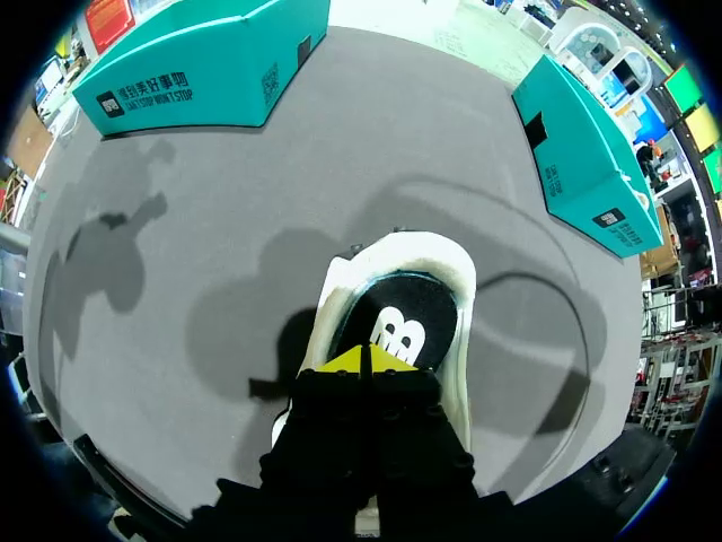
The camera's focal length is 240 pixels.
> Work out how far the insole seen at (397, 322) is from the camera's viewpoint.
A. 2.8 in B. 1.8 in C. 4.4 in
C
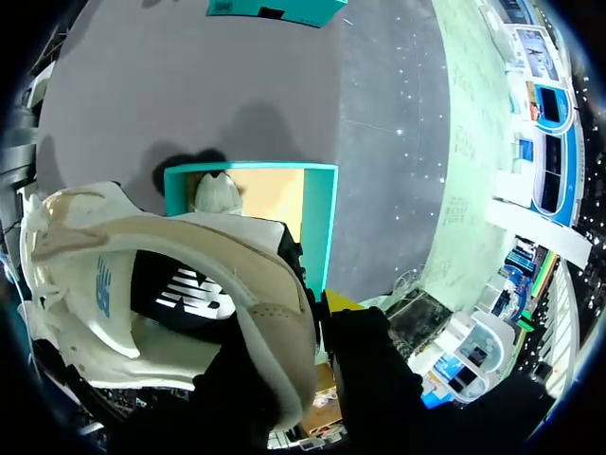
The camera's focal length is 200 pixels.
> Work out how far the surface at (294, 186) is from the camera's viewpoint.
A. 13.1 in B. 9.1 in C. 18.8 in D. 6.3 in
C
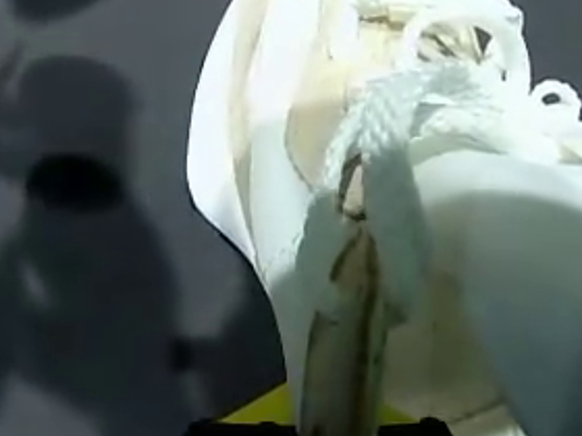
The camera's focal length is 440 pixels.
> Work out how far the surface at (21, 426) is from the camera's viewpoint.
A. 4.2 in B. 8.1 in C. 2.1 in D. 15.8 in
B
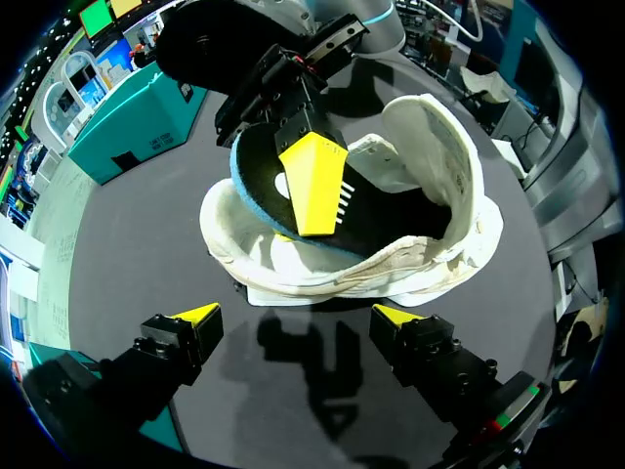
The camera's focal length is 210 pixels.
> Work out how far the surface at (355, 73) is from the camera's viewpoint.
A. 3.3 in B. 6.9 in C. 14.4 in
C
